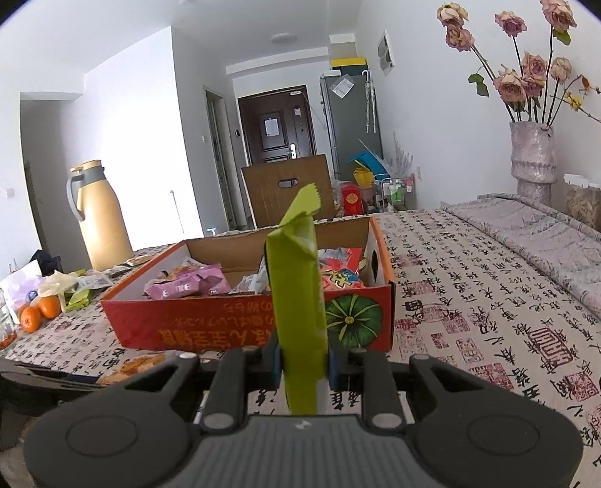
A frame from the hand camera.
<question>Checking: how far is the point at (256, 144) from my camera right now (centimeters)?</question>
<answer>466.7 cm.</answer>
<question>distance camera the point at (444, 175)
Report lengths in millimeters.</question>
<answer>1395 mm.</answer>
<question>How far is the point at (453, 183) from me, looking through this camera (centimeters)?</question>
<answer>130.7 cm.</answer>
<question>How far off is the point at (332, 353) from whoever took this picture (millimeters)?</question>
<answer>99 mm.</answer>
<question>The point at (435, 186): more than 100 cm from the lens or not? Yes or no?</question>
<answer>Yes.</answer>
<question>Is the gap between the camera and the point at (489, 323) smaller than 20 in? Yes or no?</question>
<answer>Yes.</answer>
